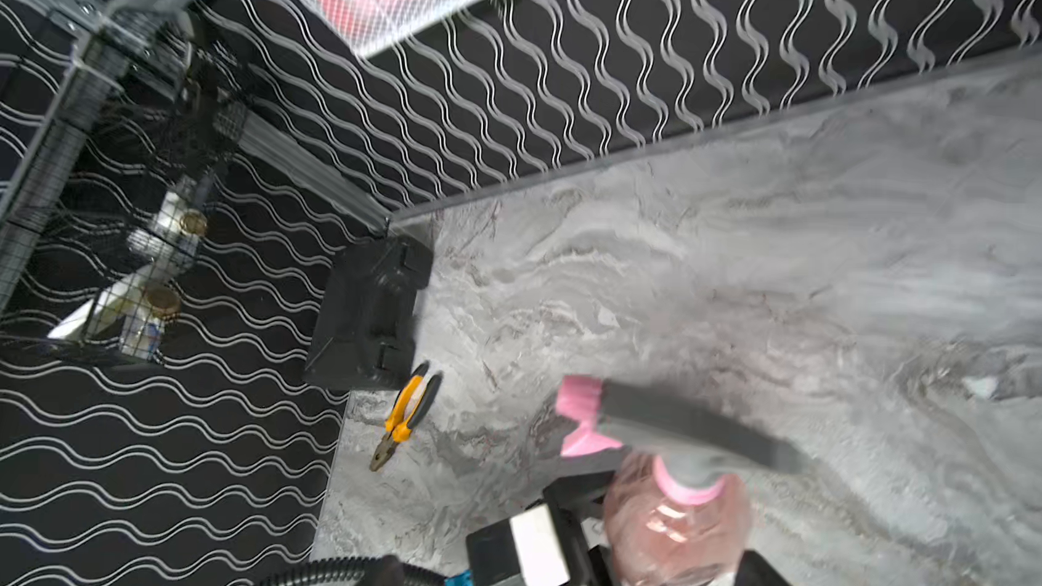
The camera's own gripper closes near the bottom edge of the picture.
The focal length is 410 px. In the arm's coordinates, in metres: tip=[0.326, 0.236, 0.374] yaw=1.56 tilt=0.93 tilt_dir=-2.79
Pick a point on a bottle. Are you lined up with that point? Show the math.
Bottle: pixel (675, 508)
Going straight down, the gripper lands at: (696, 547)
Error right in the picture: about -0.006 m
Error up in the picture: about 0.018 m
Picture right, in the arm's axes = (cos(yaw), sin(yaw)) = (cos(1.56), sin(1.56)) = (0.011, 1.000)
Picture up, in the arm's axes = (-sin(yaw), cos(yaw)) = (-1.000, 0.011)
Move = error right * picture right + error up * picture up = -0.006 * (0.011, 1.000) + 0.018 * (-1.000, 0.011) = (-0.018, -0.006) m
New position = tip + move = (0.326, 0.236) + (-0.018, -0.006) = (0.308, 0.230) m
Distance to move = sqrt((-0.018)^2 + (-0.006)^2) = 0.019 m
Lined up (within 0.02 m)? 0.019 < 0.02, so yes
